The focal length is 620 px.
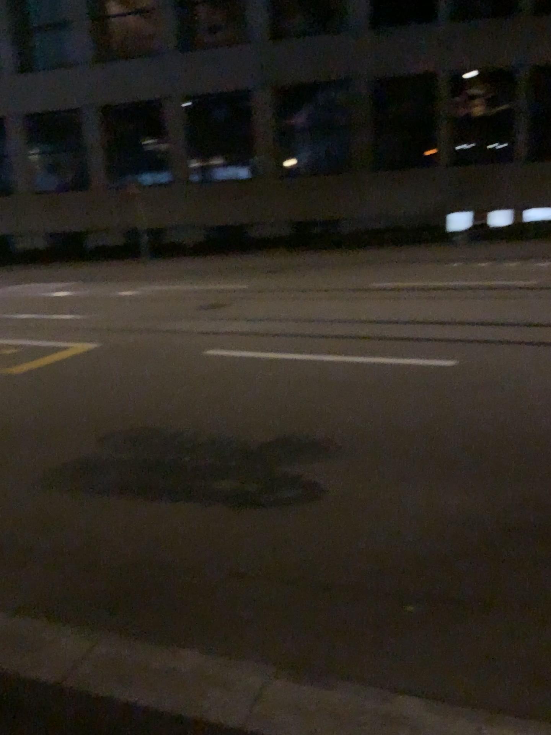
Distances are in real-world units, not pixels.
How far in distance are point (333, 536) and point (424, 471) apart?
94 centimetres

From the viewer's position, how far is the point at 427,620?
8.40 ft

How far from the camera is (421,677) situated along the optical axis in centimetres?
224

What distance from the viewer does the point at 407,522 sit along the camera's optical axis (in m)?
3.31

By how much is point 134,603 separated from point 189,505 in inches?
37.0

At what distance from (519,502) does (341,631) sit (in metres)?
1.42

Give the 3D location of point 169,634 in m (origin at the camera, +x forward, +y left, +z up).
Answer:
(2.56, 0.44, -1.14)

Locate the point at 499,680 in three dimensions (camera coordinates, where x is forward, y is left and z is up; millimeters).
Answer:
(2211, -807, -1150)

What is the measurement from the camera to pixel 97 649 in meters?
2.43

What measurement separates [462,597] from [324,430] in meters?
2.10

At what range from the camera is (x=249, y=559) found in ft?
10.1

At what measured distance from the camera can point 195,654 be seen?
238cm

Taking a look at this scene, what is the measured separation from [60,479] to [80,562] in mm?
1123

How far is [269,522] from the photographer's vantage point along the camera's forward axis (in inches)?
135

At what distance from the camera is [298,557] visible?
308cm

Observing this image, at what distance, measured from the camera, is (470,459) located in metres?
3.99

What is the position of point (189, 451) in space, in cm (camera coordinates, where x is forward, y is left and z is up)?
(451, 62, -67)
